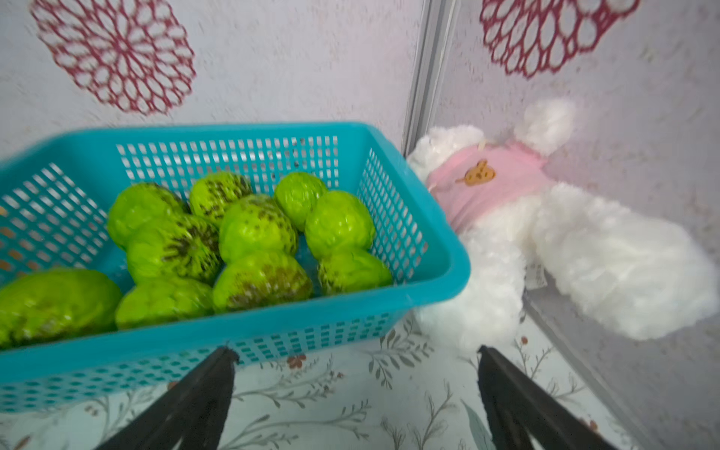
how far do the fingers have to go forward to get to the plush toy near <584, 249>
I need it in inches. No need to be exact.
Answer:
~3 in.
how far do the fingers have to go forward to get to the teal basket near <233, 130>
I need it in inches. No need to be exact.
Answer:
~10 in.
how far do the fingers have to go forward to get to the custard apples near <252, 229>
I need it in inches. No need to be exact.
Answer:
~5 in.
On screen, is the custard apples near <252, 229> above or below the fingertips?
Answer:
Above.
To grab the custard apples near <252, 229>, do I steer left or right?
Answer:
Left.
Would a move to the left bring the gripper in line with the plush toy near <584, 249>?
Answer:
Nope.
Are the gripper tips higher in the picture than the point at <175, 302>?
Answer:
Nope.
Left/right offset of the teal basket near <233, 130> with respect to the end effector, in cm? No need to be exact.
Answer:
Left: 15 cm.
